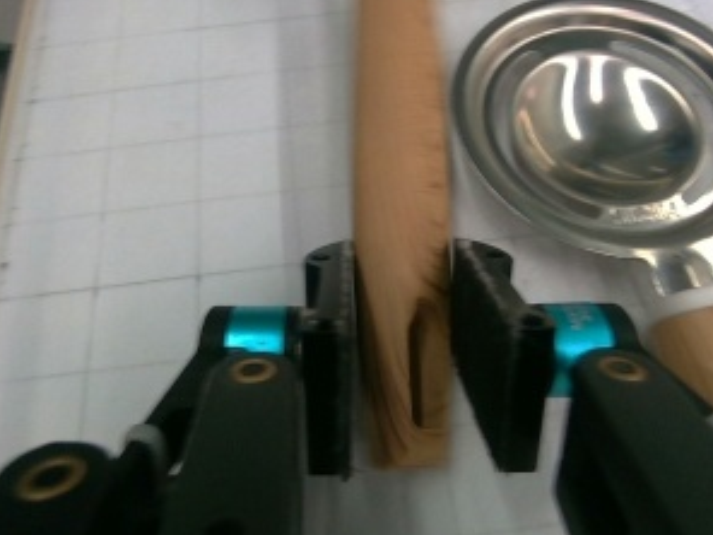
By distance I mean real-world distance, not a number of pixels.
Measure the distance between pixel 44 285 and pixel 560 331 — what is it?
11.0 centimetres

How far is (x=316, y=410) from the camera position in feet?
0.236

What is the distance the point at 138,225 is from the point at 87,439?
0.049 metres

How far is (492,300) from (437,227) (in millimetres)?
21

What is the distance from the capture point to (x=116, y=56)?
0.487 feet

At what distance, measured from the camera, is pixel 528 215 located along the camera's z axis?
10.7 centimetres

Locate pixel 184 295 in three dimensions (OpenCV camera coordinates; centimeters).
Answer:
(-3.9, 0.6, 11.7)

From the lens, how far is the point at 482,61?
0.125m

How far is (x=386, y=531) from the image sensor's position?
0.096 metres

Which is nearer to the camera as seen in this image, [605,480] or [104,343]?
[605,480]

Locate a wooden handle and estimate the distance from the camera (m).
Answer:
(398, 184), 0.093 m

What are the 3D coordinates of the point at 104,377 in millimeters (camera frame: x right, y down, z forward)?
(-53, 23, 110)

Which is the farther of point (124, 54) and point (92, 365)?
point (124, 54)

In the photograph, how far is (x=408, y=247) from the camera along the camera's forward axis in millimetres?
88

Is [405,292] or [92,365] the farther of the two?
[92,365]

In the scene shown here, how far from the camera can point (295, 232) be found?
12.3 cm

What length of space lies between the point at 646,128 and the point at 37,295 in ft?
0.475

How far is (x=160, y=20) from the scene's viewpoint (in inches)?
6.06
